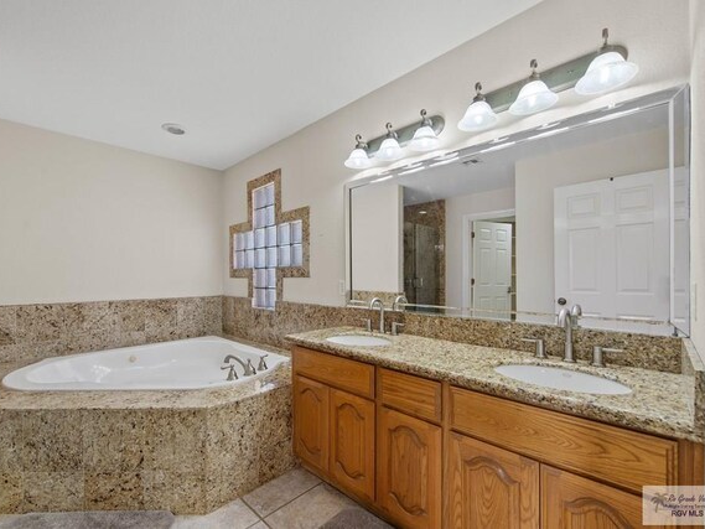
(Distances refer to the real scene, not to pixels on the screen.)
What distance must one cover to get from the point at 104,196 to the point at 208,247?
3.68ft

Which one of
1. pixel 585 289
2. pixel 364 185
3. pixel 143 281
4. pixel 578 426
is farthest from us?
pixel 143 281

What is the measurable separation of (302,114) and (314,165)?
40cm

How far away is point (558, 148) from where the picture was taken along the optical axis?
1.59 meters

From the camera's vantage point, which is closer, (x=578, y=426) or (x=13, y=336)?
(x=578, y=426)

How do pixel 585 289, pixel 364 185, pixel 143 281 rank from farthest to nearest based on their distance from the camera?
1. pixel 143 281
2. pixel 364 185
3. pixel 585 289

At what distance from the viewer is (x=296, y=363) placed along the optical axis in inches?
83.1

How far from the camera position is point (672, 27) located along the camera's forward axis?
1.29 m

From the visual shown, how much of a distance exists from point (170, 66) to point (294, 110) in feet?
2.92

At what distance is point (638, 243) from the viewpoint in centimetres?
138

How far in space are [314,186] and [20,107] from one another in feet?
7.36

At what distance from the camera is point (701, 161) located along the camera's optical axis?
956mm

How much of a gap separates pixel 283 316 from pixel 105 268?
175 cm

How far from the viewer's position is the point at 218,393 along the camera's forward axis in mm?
1976

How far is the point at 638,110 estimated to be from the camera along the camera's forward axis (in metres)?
1.37

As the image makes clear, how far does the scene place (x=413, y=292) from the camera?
2.18m

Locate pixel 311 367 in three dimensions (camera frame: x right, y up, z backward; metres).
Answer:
(-0.25, -0.62, -2.00)

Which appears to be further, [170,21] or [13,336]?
[13,336]

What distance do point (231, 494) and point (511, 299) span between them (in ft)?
6.19

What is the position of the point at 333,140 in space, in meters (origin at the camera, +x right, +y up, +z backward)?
(-0.16, 0.99, -2.65)

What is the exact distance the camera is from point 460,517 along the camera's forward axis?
4.34 ft

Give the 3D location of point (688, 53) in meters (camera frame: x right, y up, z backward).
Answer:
(1.21, 0.76, -1.26)

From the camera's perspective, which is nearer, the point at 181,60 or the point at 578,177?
the point at 578,177
